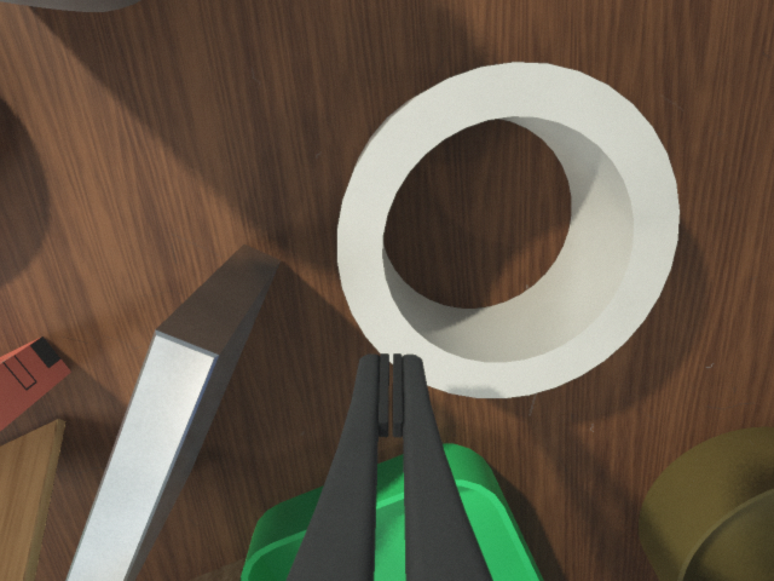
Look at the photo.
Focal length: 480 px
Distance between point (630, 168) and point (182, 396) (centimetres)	13.6
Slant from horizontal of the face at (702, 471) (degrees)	86
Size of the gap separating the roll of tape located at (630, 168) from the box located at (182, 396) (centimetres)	2.8
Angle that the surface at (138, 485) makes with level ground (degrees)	0
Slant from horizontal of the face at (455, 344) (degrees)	90
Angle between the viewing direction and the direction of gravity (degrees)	20
